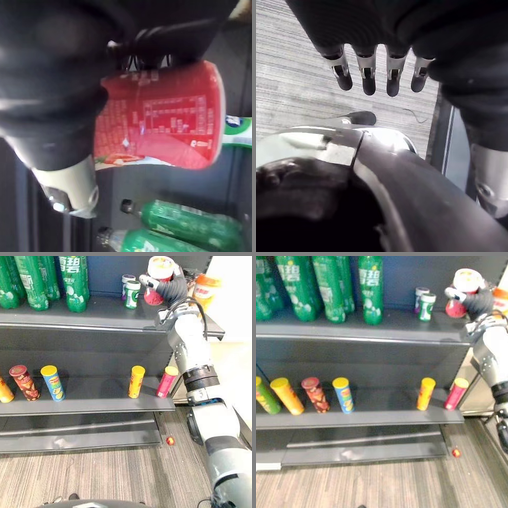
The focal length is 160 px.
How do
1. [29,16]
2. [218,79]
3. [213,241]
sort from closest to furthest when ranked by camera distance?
[29,16]
[218,79]
[213,241]

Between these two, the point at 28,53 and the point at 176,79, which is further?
the point at 176,79

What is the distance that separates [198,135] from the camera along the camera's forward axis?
7.9 centimetres

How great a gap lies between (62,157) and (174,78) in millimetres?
65

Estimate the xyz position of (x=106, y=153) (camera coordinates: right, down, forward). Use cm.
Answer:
(-1.1, 1.5, 8.8)

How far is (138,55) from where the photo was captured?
0.284 feet

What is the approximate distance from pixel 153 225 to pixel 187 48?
301 mm

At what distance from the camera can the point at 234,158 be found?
1.018 ft

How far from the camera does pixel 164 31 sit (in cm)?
6.6

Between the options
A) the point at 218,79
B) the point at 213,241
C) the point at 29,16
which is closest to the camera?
the point at 29,16

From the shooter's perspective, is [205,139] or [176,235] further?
[176,235]

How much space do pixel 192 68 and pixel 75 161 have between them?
2.86 inches

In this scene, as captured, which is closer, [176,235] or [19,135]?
[19,135]

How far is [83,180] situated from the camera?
7.6cm

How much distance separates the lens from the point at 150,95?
82 millimetres

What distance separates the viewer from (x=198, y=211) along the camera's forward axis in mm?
283

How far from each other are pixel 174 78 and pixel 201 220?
0.923 feet

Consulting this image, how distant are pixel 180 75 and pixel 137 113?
0.028 metres

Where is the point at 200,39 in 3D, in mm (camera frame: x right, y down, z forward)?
(32, -37, 71)

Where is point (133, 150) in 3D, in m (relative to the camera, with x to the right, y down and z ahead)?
(0.004, 0.014, 0.086)

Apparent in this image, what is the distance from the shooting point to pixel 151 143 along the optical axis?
0.274 ft

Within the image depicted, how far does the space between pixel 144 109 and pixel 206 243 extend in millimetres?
282

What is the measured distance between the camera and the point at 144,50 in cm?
8.2
